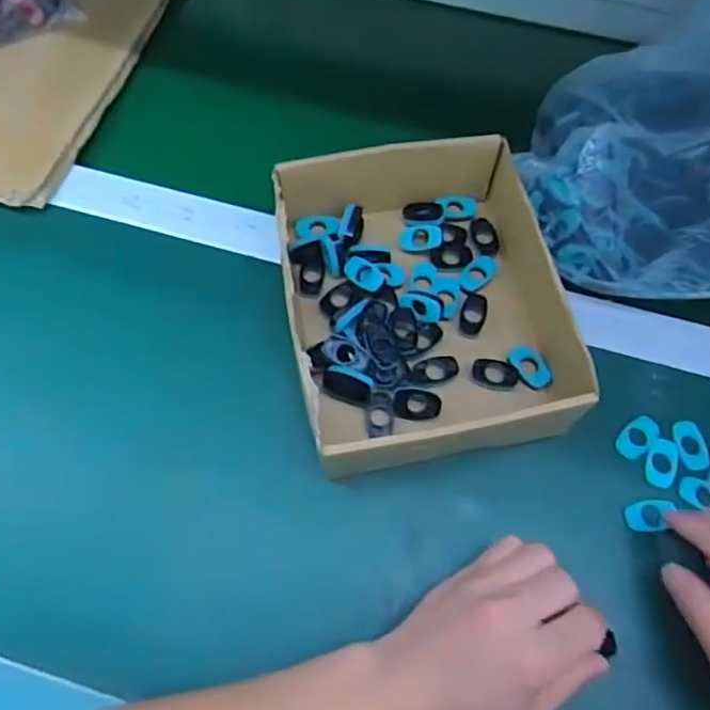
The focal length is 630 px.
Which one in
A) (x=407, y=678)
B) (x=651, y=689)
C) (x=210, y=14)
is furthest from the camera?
(x=210, y=14)

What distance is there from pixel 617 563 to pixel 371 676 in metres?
0.19

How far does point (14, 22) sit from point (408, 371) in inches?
18.79

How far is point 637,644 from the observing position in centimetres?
41.7

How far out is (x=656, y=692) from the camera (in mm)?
409

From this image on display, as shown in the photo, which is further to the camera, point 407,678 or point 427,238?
point 427,238

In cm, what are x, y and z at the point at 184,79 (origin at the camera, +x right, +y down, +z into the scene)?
(-19.9, -32.3, 72.2)

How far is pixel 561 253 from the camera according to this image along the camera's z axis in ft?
1.48

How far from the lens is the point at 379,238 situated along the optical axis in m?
0.49

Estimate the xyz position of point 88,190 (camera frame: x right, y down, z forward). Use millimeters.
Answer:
(-219, -137, 516)

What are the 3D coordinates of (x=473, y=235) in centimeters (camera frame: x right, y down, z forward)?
(9.3, -9.4, 48.6)

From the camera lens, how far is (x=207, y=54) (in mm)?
712

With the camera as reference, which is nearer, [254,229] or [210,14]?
[254,229]

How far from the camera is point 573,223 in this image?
1.473 feet

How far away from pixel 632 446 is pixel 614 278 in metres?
0.11

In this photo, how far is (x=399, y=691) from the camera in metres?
0.33

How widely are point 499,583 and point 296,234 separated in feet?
0.93

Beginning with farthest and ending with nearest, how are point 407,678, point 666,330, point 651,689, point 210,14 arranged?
point 210,14
point 666,330
point 651,689
point 407,678

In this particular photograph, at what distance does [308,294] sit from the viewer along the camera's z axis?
0.47 meters

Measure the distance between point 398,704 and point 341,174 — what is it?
0.33 metres

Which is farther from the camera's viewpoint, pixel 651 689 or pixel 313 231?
pixel 313 231

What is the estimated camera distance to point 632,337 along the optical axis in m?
0.47

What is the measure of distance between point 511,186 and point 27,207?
374 mm
